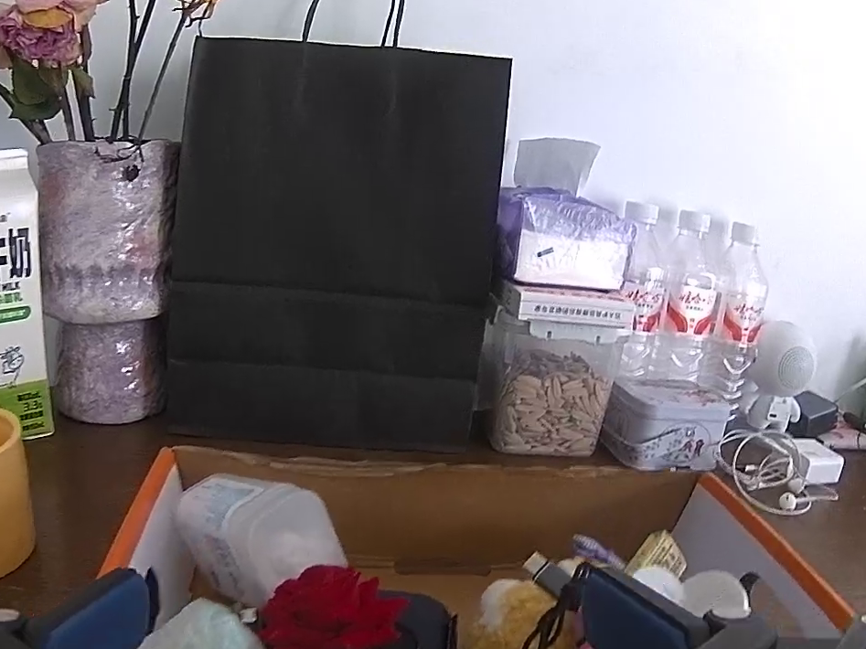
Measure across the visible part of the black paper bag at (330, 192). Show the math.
Actual span ≈ 24.4 cm
Edges: (179, 179), (495, 208)
Span in the image = sqrt((495 - 179)^2 + (208 - 179)^2) = 317 px
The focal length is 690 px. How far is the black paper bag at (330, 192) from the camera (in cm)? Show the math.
Distance from the camera = focal length * actual span / span in the image = 690 * 24.4 / 317 = 53.1 cm
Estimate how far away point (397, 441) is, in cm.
56.3
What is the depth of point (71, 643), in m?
0.10
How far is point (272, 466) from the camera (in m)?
0.37
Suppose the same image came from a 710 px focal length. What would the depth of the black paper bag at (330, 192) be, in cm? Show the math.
Distance from the camera = focal length * actual span / span in the image = 710 * 24.4 / 317 = 54.6 cm
